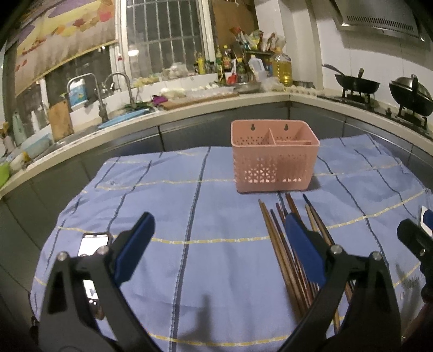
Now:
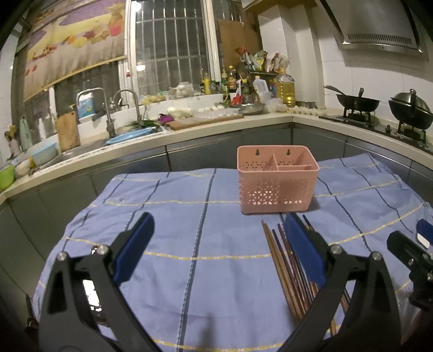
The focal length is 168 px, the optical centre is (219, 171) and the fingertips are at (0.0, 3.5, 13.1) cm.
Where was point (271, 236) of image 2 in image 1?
[269, 217]
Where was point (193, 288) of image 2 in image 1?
[185, 275]
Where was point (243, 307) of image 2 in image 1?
[239, 295]
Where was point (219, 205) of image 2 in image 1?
[213, 184]
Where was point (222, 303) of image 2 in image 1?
[216, 292]
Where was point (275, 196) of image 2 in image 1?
[273, 174]
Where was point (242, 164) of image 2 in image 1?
[237, 139]
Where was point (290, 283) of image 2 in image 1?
[291, 268]
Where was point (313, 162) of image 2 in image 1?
[313, 137]
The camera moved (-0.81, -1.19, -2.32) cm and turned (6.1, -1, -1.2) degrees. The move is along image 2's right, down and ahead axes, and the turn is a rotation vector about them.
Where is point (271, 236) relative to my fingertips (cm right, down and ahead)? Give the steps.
In image 1: (269, 217)
Lens distortion: small
With the camera's turn undone = (269, 217) rotated by (-6.1, 1, 1.2) degrees = (273, 238)
Shift in x = 273 - 271 = 2 px, too small to triangulate
Depth: about 27.8 cm
Right of the camera: about 9.5 cm
Down from the camera: about 11.9 cm
Offset = (right, down, depth) - fingertips = (9.5, 11.9, 27.8) - (0.0, 3.5, 13.1) = (9.5, 8.4, 14.7) cm
Between the fingers? no
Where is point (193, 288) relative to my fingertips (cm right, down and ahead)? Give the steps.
In image 1: (185, 275)
Lens distortion: too large to triangulate
Depth: about 19.9 cm
Right of the camera: about -3.8 cm
Down from the camera: about 17.1 cm
Offset = (right, down, depth) - fingertips = (-3.8, 17.1, 19.9) - (0.0, 3.5, 13.1) = (-3.8, 13.6, 6.8) cm
Between the fingers? no
